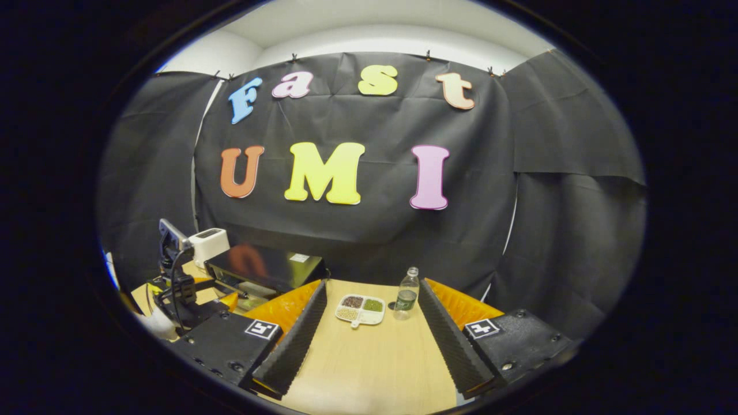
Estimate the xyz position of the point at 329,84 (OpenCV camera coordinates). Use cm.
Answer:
(-19.1, -68.0, 66.2)

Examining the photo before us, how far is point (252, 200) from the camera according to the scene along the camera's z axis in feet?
2.537

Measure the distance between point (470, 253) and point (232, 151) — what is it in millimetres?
1314

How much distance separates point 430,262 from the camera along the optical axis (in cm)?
75.8

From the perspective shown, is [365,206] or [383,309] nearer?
[383,309]

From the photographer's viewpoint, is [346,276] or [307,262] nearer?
[307,262]

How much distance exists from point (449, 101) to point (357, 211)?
695 millimetres

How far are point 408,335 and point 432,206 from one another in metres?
0.542

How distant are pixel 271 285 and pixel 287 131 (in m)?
0.723

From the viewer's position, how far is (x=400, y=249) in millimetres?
759

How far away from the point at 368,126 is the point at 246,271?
0.732 m

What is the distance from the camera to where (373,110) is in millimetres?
675

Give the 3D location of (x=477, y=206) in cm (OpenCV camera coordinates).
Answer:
(45.5, -2.3, 69.5)

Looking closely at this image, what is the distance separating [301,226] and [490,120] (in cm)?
102.6

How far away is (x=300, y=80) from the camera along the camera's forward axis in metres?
0.657

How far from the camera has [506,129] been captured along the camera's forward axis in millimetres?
603

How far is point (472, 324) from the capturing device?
6.6 centimetres

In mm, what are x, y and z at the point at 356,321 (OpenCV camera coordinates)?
(-42, 372, 457)

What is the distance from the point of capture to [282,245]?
0.793 m

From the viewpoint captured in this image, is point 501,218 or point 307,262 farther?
point 501,218

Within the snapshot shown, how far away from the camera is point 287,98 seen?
68.3 cm
